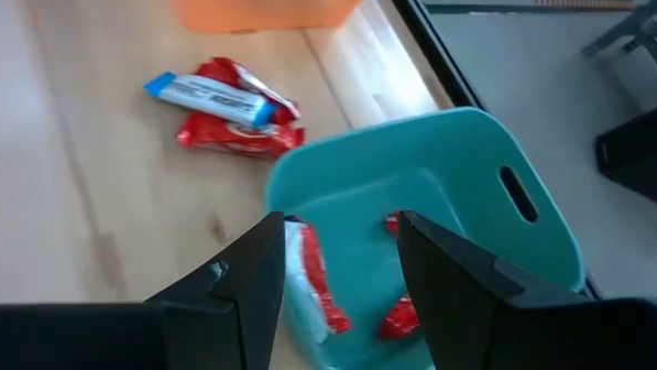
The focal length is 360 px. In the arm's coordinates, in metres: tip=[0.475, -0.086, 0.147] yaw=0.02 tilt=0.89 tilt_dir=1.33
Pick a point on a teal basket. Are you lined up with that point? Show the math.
Teal basket: pixel (451, 195)
Spot straight below the gripper: (264, 298)
Offset right in the picture ≈ 0.158 m
Offset up in the picture ≈ 0.094 m
Picture right, in the arm's axes = (cos(yaw), sin(yaw)) = (cos(0.02), sin(0.02)) = (1.000, 0.020)
Picture up, in the arm's axes = (-sin(yaw), cos(yaw)) = (-0.020, 1.000)
Move = offset right × picture right + offset up × picture up = 0.158 × (1.000, 0.020) + 0.094 × (-0.020, 1.000) = (0.156, 0.097) m
Goal = tip + move = (0.475, -0.086) + (0.156, 0.097) = (0.631, 0.011) m
Distance to move = √(0.156² + 0.097²) = 0.184 m
Lined up (within 0.02 m)? 0.184 ≥ 0.02, so no
